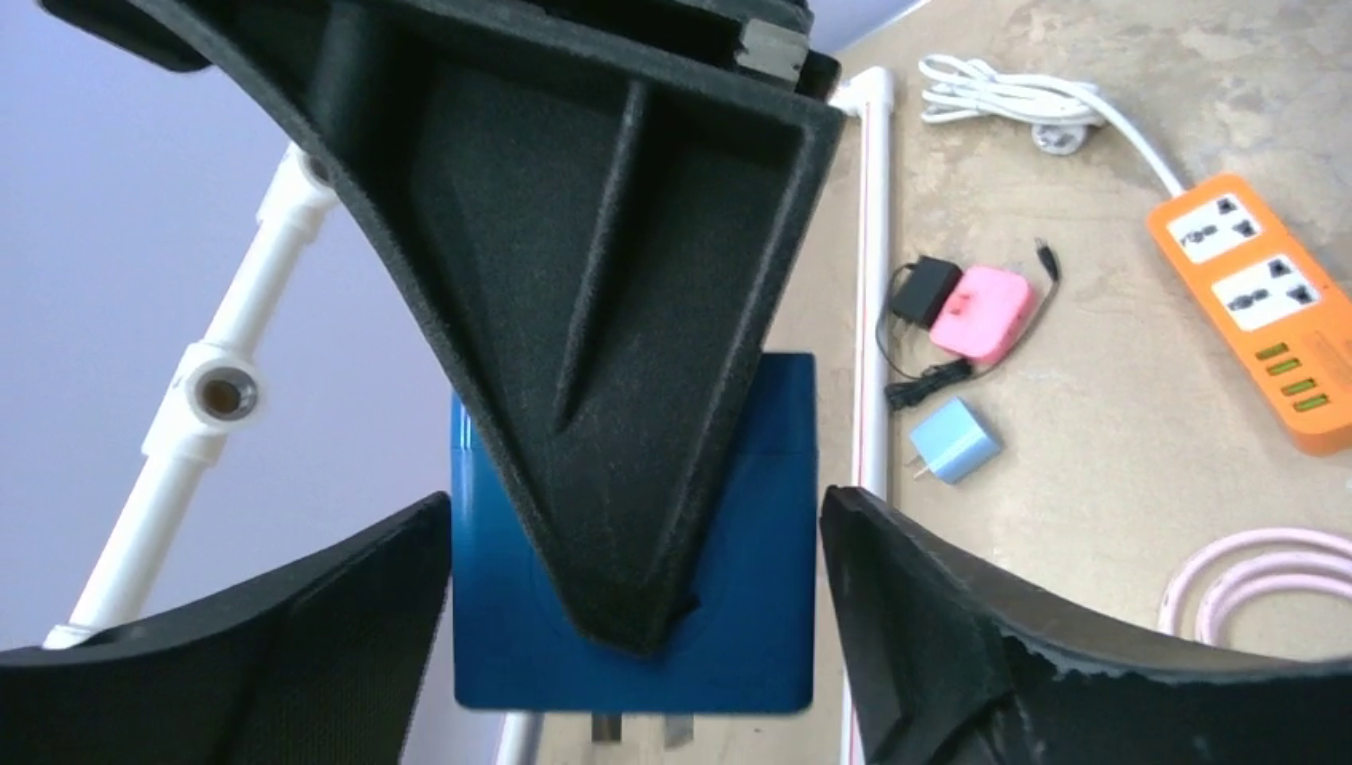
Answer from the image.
(1) Suppose the pink plug stays put and the orange power strip gets nudged away from it. Seen from the camera, does the orange power strip slide left or right?
Solution: right
(2) Trimming the picture from its left side, which would disappear sooner: the orange power strip or the pink plug?
Solution: the pink plug
